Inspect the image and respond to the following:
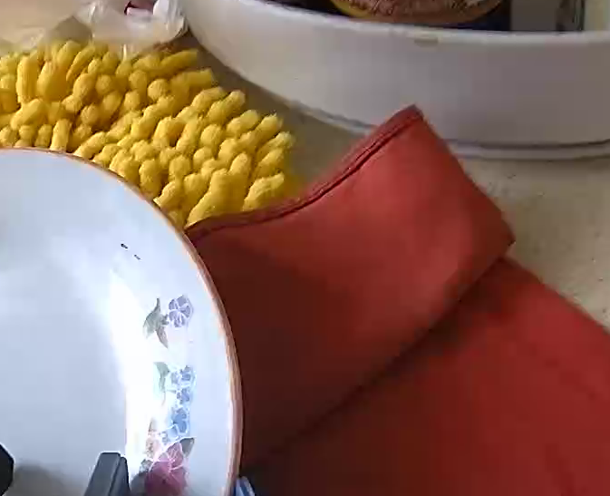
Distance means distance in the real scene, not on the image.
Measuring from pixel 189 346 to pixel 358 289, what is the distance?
69 mm

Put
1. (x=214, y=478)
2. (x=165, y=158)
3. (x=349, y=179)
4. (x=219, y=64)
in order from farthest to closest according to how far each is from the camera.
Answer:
(x=219, y=64) → (x=165, y=158) → (x=349, y=179) → (x=214, y=478)

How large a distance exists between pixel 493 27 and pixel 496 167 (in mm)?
49

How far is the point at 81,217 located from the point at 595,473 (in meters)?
0.15

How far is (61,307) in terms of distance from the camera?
6.39 inches

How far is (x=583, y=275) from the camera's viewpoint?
20.1 cm

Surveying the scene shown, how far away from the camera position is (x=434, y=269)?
192 mm

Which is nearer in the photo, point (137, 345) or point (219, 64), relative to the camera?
point (137, 345)

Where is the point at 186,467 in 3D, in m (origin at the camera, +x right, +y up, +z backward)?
(-0.024, -0.045, -0.131)

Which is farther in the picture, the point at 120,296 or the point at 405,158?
the point at 405,158

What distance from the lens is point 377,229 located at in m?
0.20

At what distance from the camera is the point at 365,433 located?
0.18 meters

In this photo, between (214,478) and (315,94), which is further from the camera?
(315,94)

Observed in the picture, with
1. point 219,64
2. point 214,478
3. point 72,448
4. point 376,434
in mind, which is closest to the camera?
point 214,478

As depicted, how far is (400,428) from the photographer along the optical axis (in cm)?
18.1

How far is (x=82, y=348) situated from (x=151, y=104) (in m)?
0.13

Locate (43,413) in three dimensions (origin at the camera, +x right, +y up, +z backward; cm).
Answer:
(-6.3, -4.0, -15.3)

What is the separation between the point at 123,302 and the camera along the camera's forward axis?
0.15 meters

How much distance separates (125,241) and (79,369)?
0.03m

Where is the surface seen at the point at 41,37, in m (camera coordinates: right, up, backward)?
(-0.112, 0.095, -0.270)

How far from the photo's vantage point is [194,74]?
0.847 ft

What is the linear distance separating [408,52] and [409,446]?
11.2 cm

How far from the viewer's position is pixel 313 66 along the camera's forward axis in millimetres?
220
